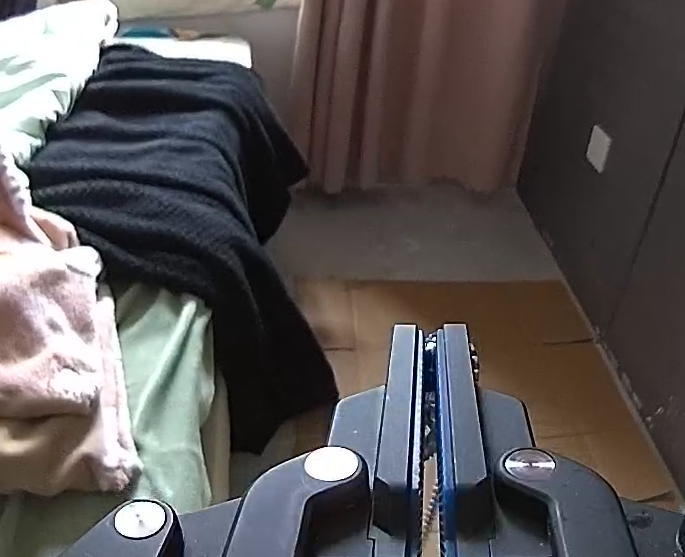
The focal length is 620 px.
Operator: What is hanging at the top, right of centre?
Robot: A pinkish curtain
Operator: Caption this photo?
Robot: Robot gripper beside an unmade bed
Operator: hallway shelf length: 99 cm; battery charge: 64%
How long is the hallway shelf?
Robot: The hallway shelf is 99 cm long.
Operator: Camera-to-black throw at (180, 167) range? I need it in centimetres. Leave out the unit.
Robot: 89.0
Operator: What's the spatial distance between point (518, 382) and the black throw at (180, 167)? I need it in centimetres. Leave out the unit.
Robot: 78.9
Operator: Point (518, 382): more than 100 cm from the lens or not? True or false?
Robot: true
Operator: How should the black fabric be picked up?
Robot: Pinch a loose edge and lift gently
